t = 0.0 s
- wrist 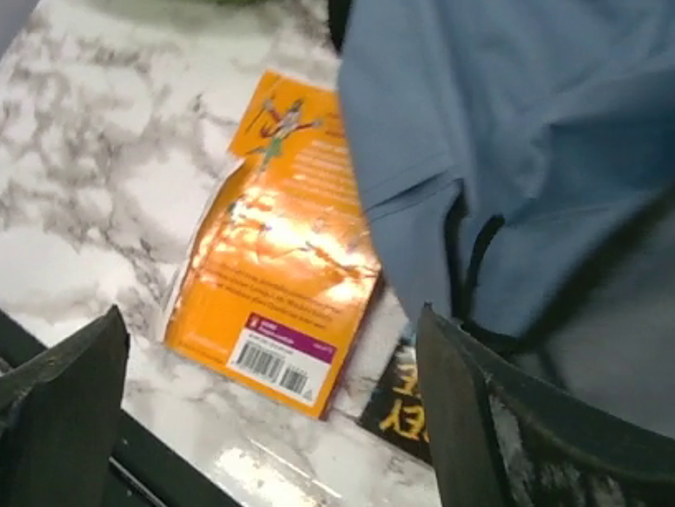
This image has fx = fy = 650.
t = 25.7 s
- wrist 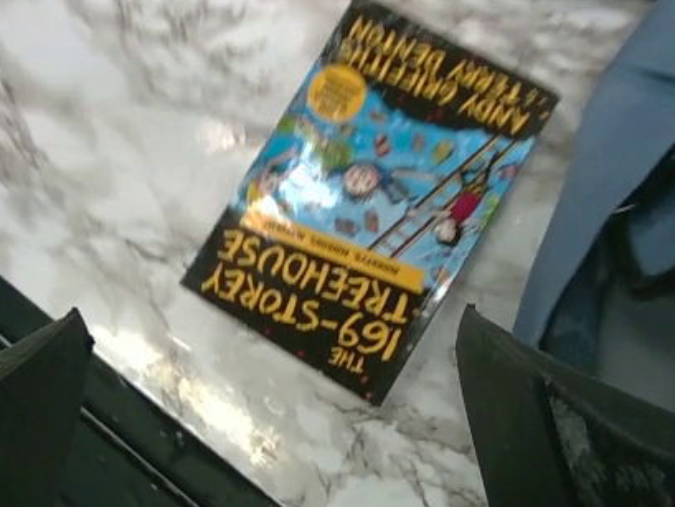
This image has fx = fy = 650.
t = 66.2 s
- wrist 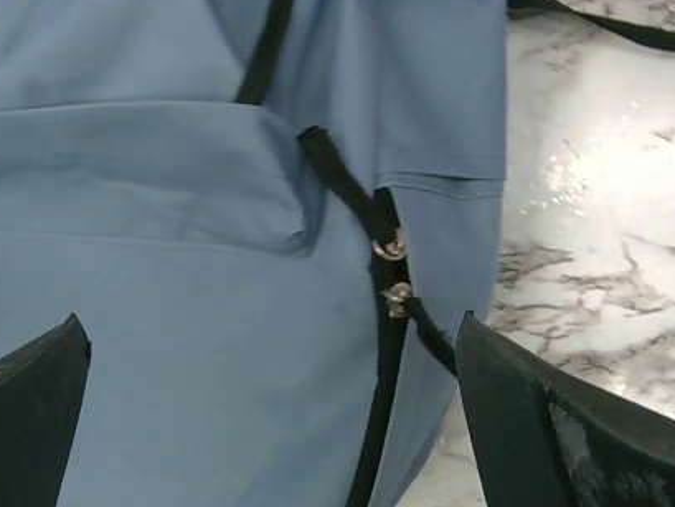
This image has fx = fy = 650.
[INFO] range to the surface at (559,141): 30.3cm.
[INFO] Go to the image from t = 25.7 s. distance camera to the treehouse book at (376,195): 35.9cm.
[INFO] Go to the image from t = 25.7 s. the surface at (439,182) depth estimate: 35.7cm.
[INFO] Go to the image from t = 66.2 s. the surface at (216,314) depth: 25.4cm.
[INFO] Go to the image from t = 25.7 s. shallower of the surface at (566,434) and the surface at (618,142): The surface at (566,434).
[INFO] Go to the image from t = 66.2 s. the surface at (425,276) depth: 23.7cm.
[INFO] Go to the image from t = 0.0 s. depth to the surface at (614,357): 31.3cm.
